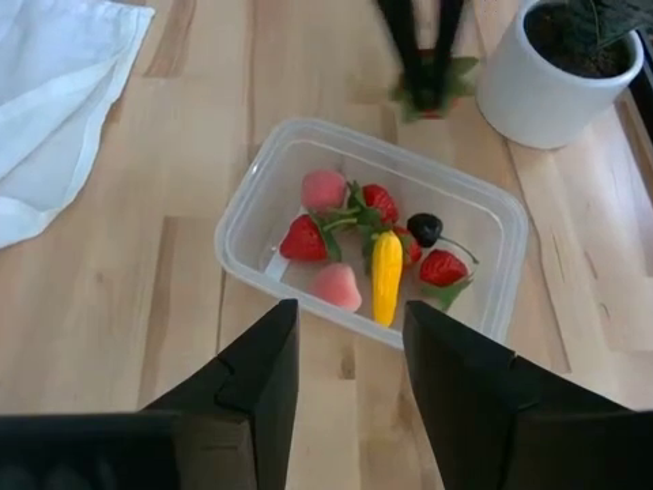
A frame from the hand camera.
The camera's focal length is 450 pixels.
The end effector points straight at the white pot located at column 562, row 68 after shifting 0.173 m right and 0.063 m up.
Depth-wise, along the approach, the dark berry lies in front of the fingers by 0.193 m.
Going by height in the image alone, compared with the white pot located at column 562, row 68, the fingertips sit lower.
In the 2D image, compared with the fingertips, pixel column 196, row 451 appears lower.
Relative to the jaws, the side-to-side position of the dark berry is 0.060 m right.
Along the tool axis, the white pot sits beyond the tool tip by 0.264 m.
